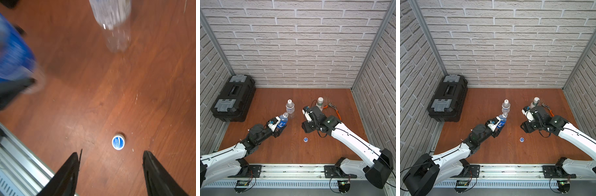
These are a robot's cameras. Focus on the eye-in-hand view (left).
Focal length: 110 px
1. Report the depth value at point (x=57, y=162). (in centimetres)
The camera is 30.5 centimetres from point (x=57, y=162).
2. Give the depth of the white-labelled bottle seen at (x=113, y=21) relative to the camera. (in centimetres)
It's roughly 17.8 centimetres from the lens.
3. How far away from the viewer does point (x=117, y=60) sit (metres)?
0.284 metres.
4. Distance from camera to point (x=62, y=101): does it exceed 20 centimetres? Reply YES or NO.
YES
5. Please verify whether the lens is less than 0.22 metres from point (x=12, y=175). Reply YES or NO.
NO
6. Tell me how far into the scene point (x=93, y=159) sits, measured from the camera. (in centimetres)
It's 27.8 centimetres away.
